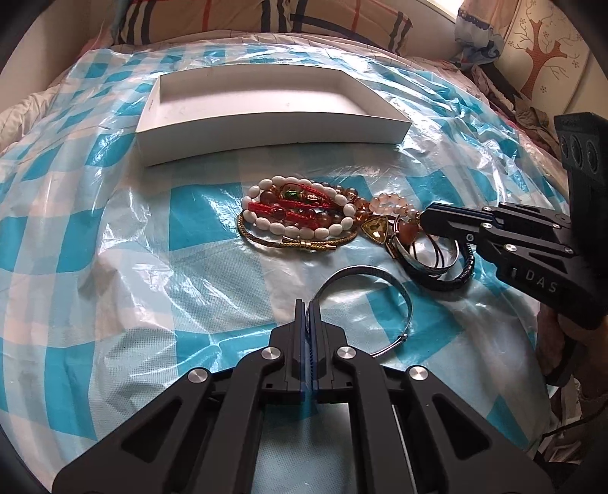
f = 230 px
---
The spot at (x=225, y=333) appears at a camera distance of 10.9 cm.
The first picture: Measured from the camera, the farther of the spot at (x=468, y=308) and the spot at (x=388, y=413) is the spot at (x=468, y=308).
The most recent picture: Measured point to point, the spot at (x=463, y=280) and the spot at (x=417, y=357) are 8.5 cm apart.
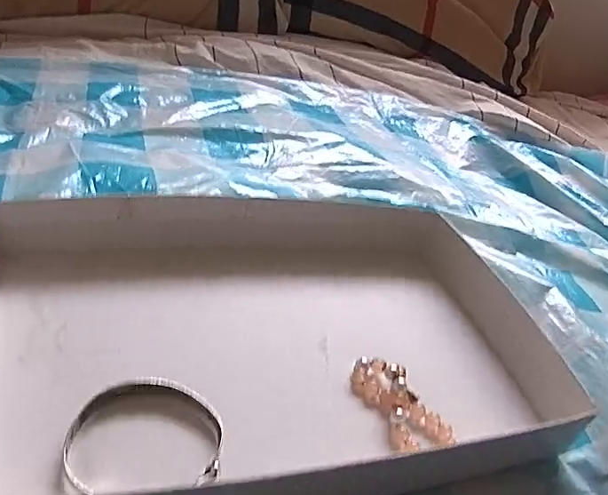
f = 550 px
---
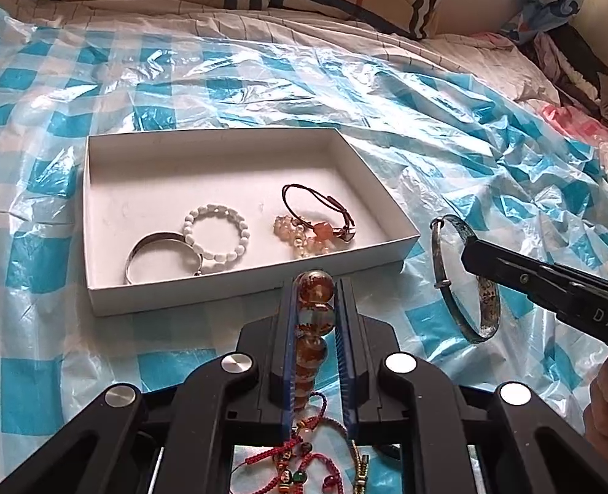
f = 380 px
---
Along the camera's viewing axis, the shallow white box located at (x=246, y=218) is 35.4 cm out.
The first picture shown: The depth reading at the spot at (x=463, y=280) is 15.6 cm.
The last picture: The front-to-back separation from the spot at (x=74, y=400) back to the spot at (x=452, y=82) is 57.3 cm.
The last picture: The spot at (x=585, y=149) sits 63.6 cm from the camera.
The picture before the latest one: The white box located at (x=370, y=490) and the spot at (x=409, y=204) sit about 30.3 cm from each other.
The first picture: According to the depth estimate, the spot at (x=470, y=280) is 16.2 cm from the camera.
